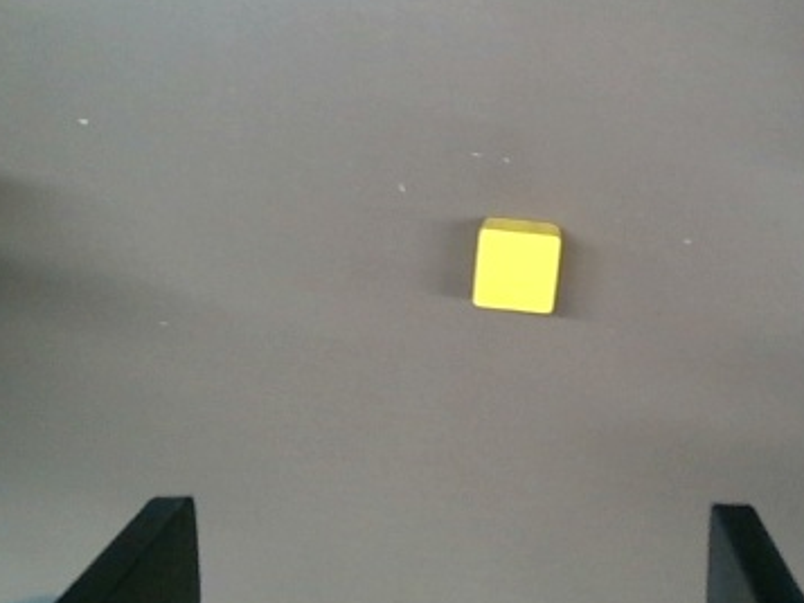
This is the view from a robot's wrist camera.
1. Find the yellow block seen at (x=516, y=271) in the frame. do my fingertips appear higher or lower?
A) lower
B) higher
A
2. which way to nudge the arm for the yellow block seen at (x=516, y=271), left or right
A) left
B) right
B
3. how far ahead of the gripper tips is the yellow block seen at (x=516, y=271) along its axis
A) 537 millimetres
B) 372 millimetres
B
